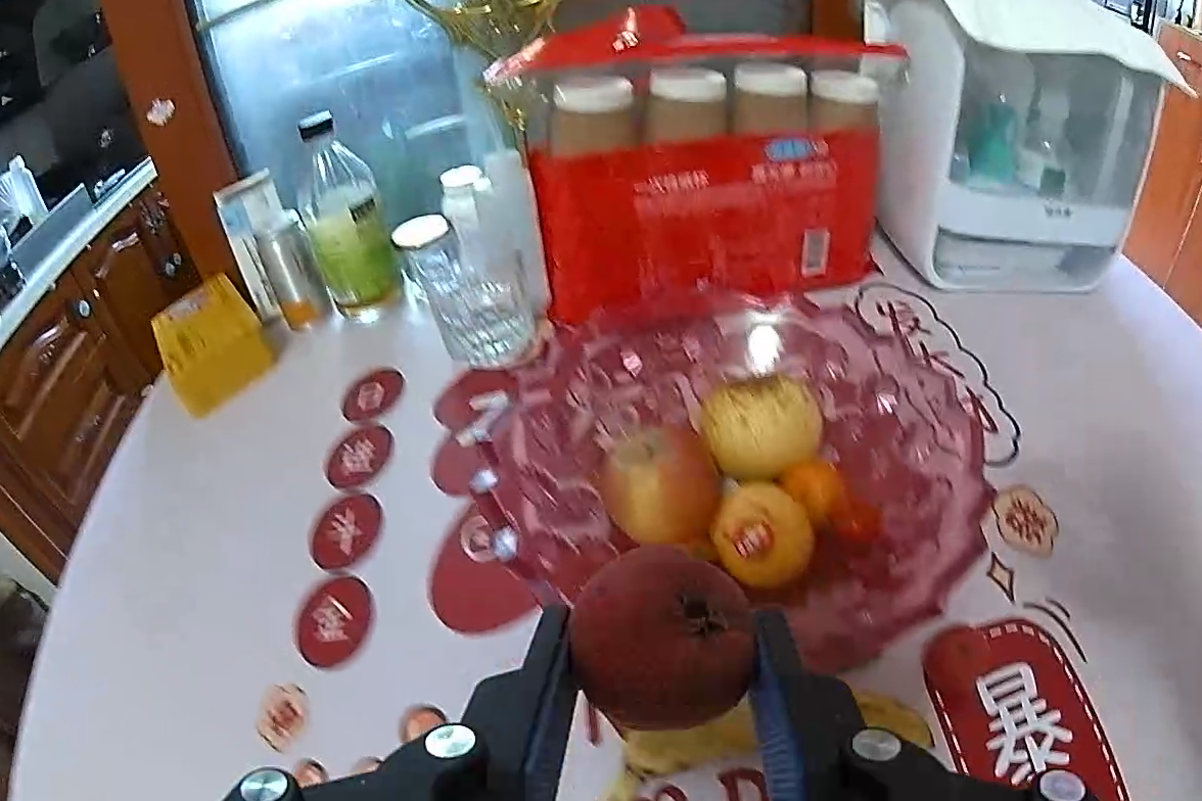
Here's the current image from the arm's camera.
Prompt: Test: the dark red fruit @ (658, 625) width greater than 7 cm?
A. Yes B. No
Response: B.

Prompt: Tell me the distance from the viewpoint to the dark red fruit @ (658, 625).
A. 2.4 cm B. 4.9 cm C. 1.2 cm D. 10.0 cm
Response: D.

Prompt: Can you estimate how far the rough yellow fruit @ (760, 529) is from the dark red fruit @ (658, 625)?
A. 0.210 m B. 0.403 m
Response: A.

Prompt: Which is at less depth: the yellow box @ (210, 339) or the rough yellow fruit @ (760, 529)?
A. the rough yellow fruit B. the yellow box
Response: A.

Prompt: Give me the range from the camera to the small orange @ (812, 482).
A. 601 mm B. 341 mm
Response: B.

